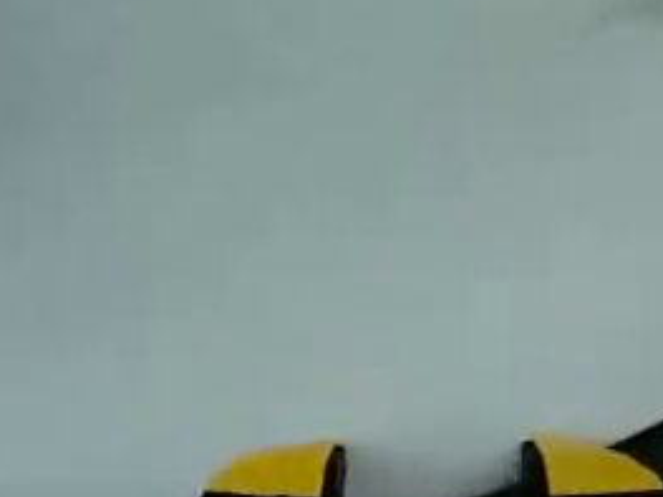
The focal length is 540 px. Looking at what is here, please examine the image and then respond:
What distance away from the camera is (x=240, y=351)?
0.483 feet

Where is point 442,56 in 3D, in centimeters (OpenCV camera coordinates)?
(3.7, -6.5, 17.1)

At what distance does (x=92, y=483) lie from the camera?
0.141 meters

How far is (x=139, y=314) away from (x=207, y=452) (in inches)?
1.85

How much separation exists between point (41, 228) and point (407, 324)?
0.136 metres

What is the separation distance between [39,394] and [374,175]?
13.3 cm

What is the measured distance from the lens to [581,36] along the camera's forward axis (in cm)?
16.5

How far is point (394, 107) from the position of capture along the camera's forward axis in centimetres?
16.6

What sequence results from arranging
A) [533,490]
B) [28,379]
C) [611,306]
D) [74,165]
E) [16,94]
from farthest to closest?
[16,94] → [74,165] → [28,379] → [611,306] → [533,490]

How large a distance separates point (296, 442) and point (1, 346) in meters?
0.115

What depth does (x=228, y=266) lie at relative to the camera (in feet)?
0.516

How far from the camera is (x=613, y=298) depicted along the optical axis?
0.430ft

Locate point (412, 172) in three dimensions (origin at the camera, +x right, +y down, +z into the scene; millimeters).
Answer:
(24, -23, 157)

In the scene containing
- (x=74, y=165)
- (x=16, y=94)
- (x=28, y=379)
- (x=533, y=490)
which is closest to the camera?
(x=533, y=490)

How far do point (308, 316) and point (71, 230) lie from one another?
0.094m

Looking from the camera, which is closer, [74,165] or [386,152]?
[386,152]

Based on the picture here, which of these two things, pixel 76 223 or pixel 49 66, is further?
pixel 49 66

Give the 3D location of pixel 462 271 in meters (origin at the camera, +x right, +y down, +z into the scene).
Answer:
(0.036, 0.006, 0.143)

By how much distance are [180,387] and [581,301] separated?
0.377 ft

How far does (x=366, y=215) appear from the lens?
154mm

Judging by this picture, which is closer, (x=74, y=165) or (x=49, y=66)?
(x=74, y=165)

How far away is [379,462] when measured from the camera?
12.9 cm

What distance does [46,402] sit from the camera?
0.503ft
